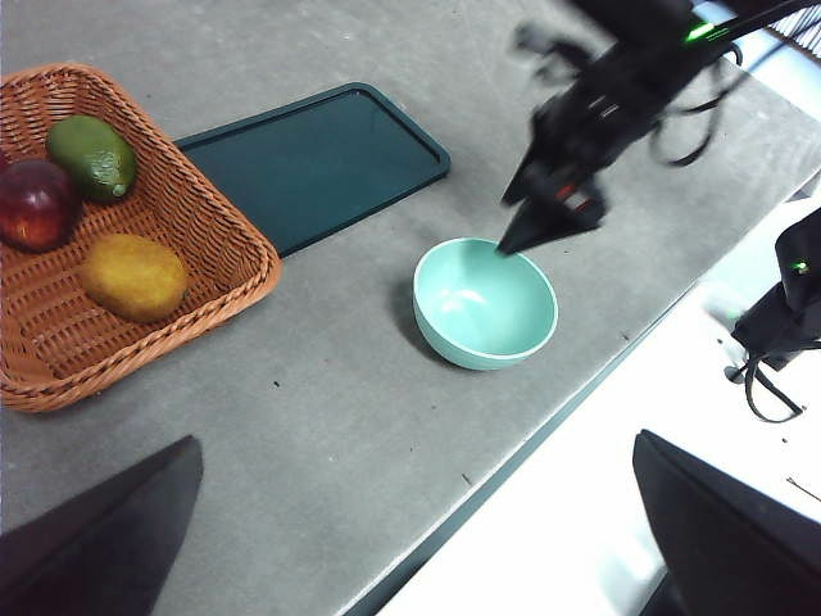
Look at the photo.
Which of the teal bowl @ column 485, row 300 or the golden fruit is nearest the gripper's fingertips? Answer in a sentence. Given the teal bowl and the golden fruit, the closer one to the gripper is the golden fruit.
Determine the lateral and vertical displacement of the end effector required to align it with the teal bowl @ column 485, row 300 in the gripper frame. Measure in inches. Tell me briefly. You'd move 2.3 in to the right and 4.3 in down.
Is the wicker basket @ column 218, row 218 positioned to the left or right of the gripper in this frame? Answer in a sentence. The lateral correction needed for the wicker basket is to the left.
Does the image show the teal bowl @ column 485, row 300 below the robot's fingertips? No.
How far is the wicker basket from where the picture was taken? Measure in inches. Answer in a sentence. The camera's distance to the wicker basket comes out to 17.5 in.
